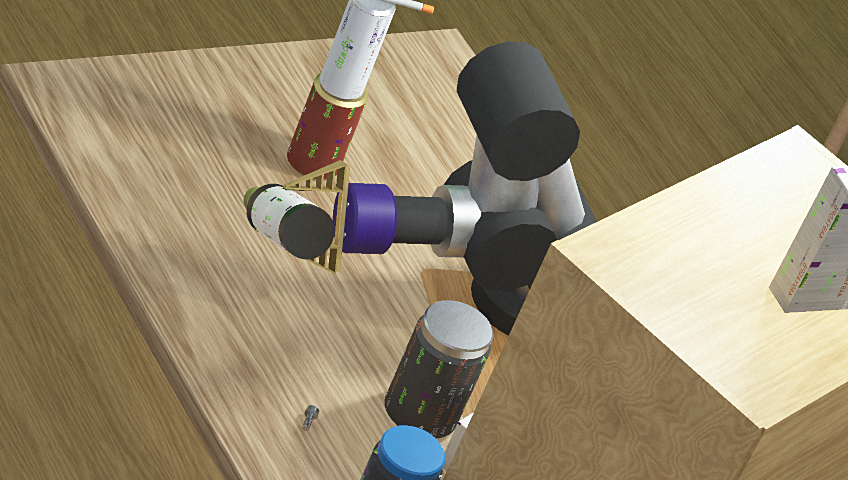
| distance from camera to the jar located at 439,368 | 3.32 m. |
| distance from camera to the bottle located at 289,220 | 3.29 m. |
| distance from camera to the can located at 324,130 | 3.61 m. |
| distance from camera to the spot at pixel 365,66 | 3.56 m. |
